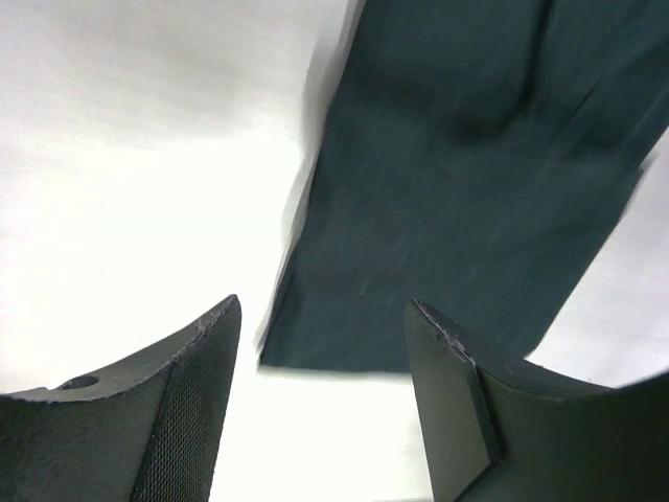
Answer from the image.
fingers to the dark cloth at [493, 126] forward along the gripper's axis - 5.6 in
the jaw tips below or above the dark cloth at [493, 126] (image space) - below
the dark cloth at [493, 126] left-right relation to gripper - right
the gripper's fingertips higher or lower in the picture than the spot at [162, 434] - higher
